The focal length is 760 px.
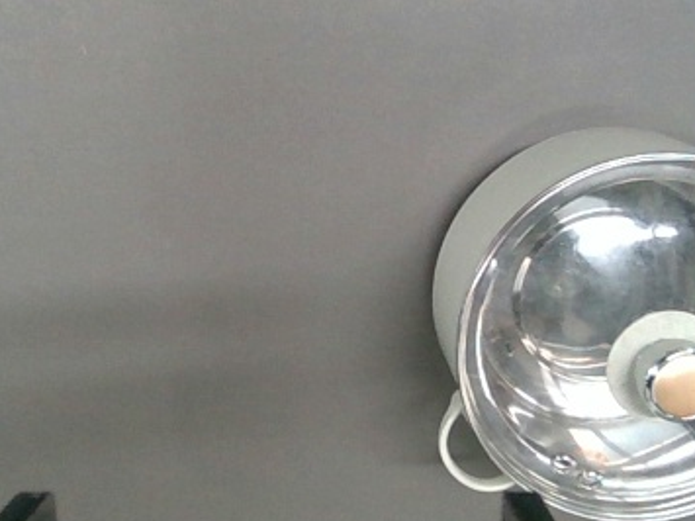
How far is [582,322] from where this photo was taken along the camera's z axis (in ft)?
1.889

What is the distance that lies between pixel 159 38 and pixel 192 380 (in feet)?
0.889

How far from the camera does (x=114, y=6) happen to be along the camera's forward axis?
542 millimetres

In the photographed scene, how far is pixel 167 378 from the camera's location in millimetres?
616

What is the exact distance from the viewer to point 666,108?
56.9 cm

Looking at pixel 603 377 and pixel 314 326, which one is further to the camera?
pixel 314 326

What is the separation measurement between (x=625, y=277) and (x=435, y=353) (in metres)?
0.156

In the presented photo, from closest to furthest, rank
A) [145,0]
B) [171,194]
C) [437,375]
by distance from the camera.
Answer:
[145,0]
[171,194]
[437,375]

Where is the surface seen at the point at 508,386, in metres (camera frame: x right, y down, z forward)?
(0.118, 0.093, 0.567)

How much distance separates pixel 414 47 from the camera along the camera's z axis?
1.819ft

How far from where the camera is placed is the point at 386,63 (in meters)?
0.557

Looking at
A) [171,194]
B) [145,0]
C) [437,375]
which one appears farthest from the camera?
[437,375]

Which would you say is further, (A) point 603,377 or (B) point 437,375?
(B) point 437,375

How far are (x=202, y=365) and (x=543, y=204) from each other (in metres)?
0.304

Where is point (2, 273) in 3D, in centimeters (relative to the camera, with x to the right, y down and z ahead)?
(-27.4, 1.0, 59.0)

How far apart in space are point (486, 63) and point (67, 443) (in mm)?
456

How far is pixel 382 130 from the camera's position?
0.569 metres

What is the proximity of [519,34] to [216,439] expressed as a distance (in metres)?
0.400

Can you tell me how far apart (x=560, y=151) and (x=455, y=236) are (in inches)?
3.67

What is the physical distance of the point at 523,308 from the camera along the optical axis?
0.577 metres

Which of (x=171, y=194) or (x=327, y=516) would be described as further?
(x=327, y=516)

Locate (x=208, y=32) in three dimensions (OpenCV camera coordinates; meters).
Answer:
(-0.102, -0.167, 0.548)

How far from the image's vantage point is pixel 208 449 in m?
0.633
